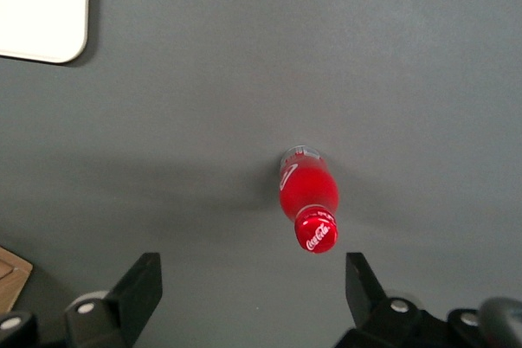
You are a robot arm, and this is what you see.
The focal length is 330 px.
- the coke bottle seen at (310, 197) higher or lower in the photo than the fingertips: Higher
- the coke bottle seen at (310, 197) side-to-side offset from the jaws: Right by 4 centimeters
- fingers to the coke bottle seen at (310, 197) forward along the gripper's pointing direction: 10 centimeters
